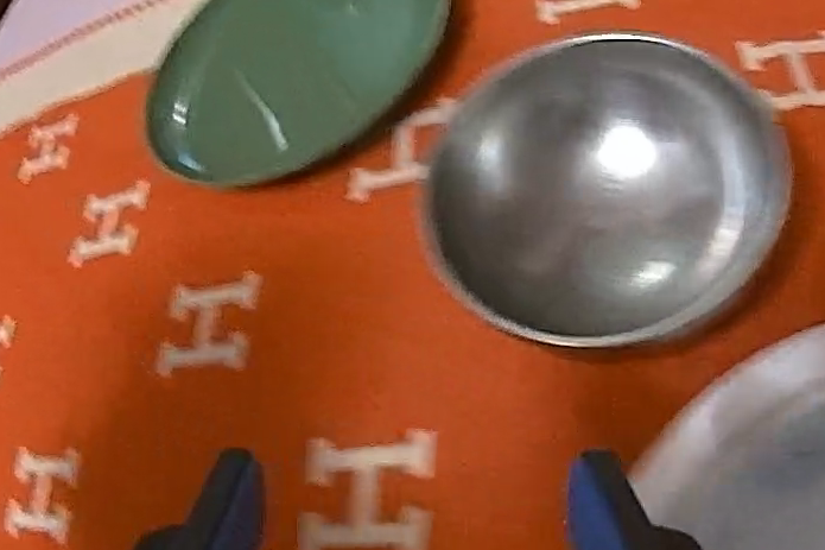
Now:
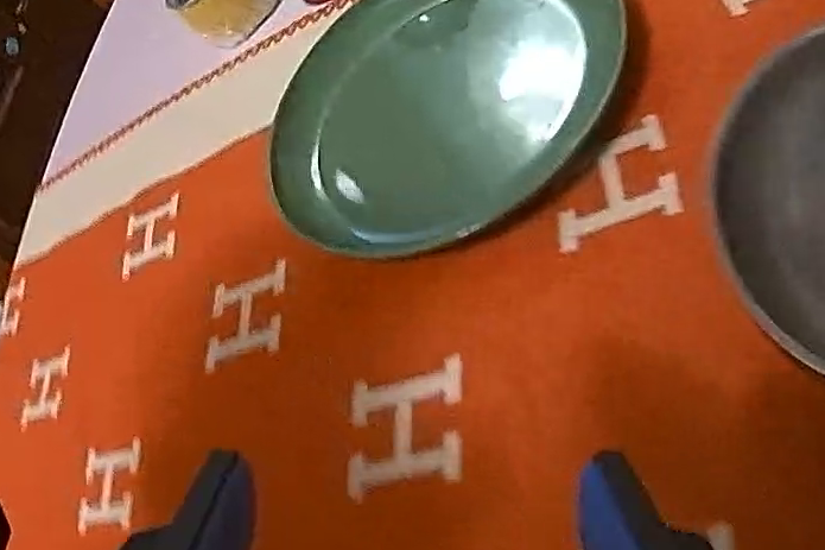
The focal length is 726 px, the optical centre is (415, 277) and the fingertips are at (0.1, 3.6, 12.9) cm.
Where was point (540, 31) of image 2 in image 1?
[380, 17]
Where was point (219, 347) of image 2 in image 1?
[84, 246]
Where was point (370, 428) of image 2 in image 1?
[184, 322]
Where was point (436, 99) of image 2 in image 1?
[286, 63]
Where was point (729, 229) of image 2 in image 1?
[437, 194]
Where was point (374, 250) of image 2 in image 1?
[212, 181]
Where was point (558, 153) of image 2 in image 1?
[361, 120]
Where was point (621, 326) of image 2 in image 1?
[382, 265]
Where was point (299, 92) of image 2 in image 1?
[181, 45]
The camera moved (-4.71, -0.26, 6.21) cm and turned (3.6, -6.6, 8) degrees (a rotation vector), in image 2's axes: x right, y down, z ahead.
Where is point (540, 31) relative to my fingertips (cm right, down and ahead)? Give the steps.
In image 1: (380, 17)
Lens distortion: too large to triangulate
Depth by eye ≈ 30.3 cm
Right of the camera ≈ 5.5 cm
Down from the camera ≈ -10.8 cm
From the fingertips = (right, down, depth) - fingertips = (5.5, -10.8, 30.3) - (0.1, 3.6, 12.9) = (5.4, -14.4, 17.4) cm
If I closed now, would that point be between the fingertips? no
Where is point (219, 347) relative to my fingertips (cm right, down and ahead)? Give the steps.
In image 1: (84, 246)
Lens distortion: too large to triangulate
Depth by eye ≈ 33.1 cm
Right of the camera ≈ -9.2 cm
Down from the camera ≈ 3.3 cm
From the fingertips = (right, down, depth) - fingertips = (-9.2, 3.3, 33.1) - (0.1, 3.6, 12.9) = (-9.3, -0.3, 20.2) cm
If I closed now, would that point be between the fingertips? no
